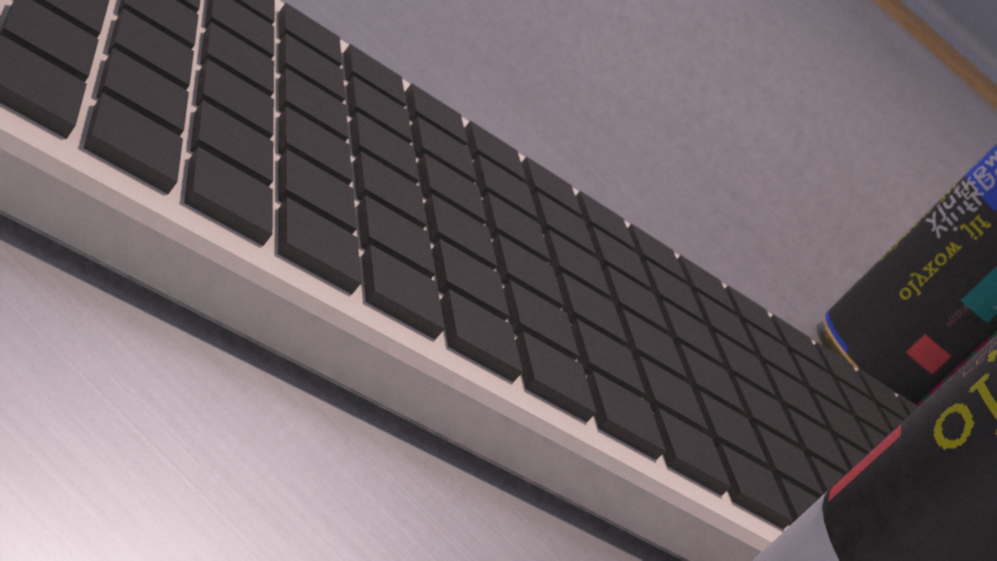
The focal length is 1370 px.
Query: The spot at pixel 890,424 is further than the spot at pixel 244,107 by how much? (in inches) Leave out the unit.
Result: 5.1
Query: How far is the keyboard at 420,266 from me, looking through this camera? (in inches) Leave out the unit.
Result: 10.7
Query: Give me the depth of the spot at pixel 127,171. (in inches) Leave out the unit.
Result: 9.1
Query: Estimate depth: the spot at pixel 775,368. (in inches) Leave out the unit.
Result: 14.7
Query: How far from the camera would you say the spot at pixel 911,384 is? (in inches) Leave out the unit.
Result: 18.4
Query: how far apart the keyboard at 420,266 and the spot at pixel 924,5
(in inches) Leave out the unit.
Result: 116.8
